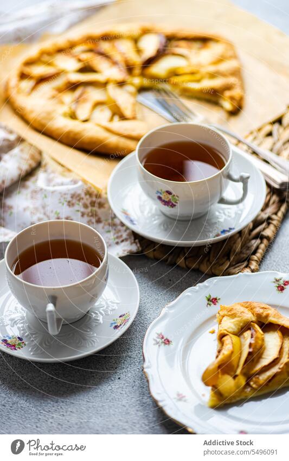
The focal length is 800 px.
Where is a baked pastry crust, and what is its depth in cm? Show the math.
Location: (119, 81)
Edge pixels: (10, 100), (237, 60)
Size in pixels = sqrt((237 - 10)^2 + (100 - 60)^2) = 230 px
Actual size: about 26.5 cm
Depth = focal length * actual size / size in pixels = 800 * 26.5 / 230 = 92.2 cm
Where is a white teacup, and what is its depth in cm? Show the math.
Location: (63, 295)
Edge pixels: (55, 220), (59, 331)
Size in pixels = sqrt((59 - 55)^2 + (331 - 220)^2) = 111 px
Actual size: about 9.2 cm
Depth = focal length * actual size / size in pixels = 800 * 9.2 / 111 = 66.3 cm
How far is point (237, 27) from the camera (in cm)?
101.5
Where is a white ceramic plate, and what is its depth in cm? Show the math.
Location: (191, 229)
Edge pixels: (110, 206), (260, 208)
Size in pixels = sqrt((260 - 110)^2 + (208 - 206)^2) = 150 px
Actual size: about 14.6 cm
Depth = focal length * actual size / size in pixels = 800 * 14.6 / 150 = 77.9 cm
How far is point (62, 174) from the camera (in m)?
0.830
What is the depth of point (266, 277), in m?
0.695
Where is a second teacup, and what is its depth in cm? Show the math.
Location: (188, 190)
Edge pixels: (141, 138), (237, 203)
Size in pixels = sqrt((237 - 141)^2 + (203 - 138)^2) = 116 px
Actual size: about 11.0 cm
Depth = focal length * actual size / size in pixels = 800 * 11.0 / 116 = 75.9 cm
